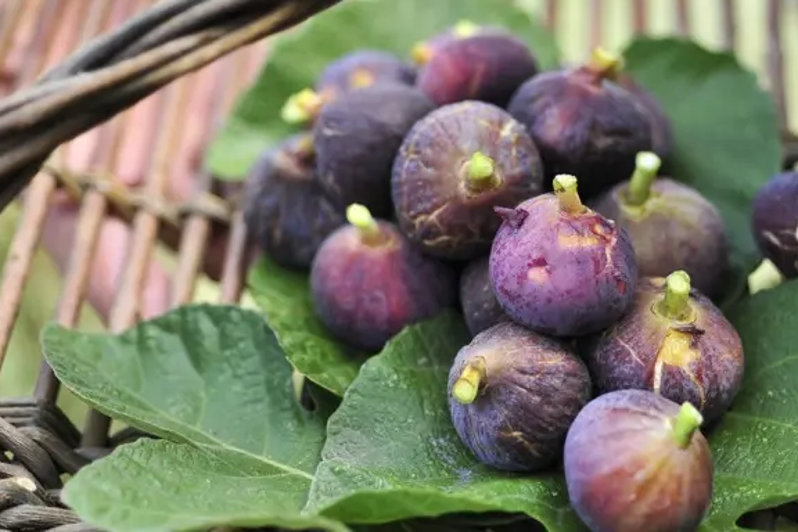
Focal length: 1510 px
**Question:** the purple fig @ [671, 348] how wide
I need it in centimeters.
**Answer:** I'd estimate 4.1 cm.

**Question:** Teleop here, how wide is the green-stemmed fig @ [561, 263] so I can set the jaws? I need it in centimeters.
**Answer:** 3.9 cm, roughly.

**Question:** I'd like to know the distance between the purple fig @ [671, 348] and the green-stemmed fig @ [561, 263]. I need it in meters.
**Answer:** Looks like 0.037 m.

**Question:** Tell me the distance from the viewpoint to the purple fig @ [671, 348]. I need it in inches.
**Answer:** 15.5 in from the camera.

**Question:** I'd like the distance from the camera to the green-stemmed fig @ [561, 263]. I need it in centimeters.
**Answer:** It's about 38.5 cm away.

